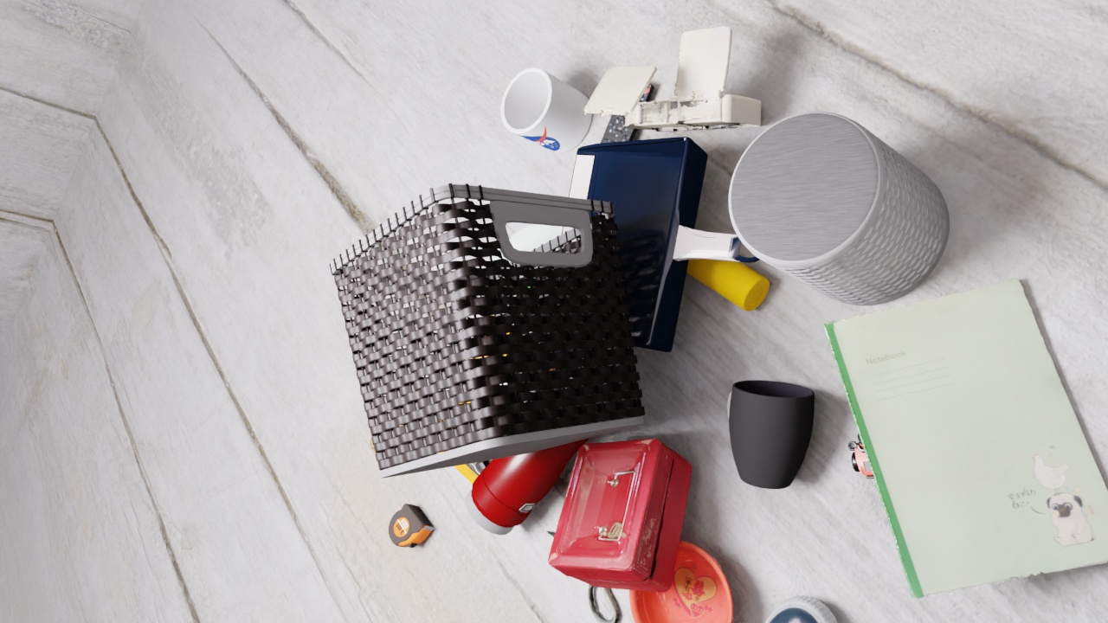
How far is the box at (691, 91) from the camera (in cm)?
89.4
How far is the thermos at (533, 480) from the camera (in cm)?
103.5
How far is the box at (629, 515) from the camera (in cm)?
89.7
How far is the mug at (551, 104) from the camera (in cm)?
110.7
